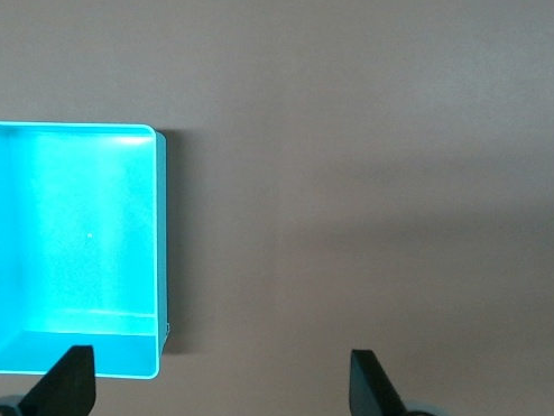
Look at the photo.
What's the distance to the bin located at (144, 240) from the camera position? 24.3 inches
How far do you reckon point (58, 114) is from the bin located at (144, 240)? 8.3 inches
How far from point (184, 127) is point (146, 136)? 2.2 inches
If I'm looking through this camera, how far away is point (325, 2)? 22.7 inches
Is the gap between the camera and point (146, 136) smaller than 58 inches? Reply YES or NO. YES
